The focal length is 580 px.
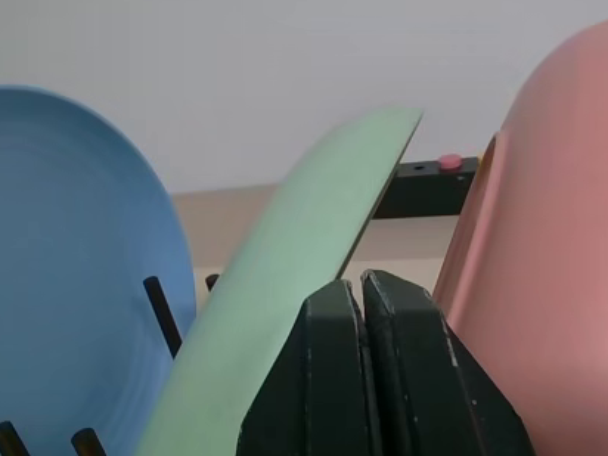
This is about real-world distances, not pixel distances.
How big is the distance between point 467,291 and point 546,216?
0.76 inches

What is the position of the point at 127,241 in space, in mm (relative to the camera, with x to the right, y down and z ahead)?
(-96, 7, 315)

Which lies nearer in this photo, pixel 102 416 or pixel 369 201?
pixel 369 201

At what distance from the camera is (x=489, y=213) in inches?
4.52

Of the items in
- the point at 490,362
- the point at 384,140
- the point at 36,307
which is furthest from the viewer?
the point at 36,307

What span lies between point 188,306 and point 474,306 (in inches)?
9.92

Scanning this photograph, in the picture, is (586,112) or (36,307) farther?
(36,307)

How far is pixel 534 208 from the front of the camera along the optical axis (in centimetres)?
10.3

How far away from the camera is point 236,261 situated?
0.454ft

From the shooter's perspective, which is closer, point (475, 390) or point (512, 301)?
point (475, 390)

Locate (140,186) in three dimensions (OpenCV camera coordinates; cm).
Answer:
(-8.8, -2.2, 31.6)

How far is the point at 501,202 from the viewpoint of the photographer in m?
0.113

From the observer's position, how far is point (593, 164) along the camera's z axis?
0.098 m

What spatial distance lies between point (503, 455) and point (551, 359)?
32 mm

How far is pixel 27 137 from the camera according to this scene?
0.262 meters

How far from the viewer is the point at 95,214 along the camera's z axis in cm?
29.9

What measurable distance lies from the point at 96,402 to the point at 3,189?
0.115 m

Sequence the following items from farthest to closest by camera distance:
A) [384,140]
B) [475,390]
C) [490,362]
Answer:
[384,140] > [490,362] > [475,390]

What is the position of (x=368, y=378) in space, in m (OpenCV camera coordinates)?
(0.008, 0.019, 0.073)

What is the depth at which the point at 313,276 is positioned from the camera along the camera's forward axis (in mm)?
112

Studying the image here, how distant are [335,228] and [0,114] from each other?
0.629 ft

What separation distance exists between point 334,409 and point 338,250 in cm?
5.6

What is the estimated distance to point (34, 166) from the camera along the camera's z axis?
26.8 cm
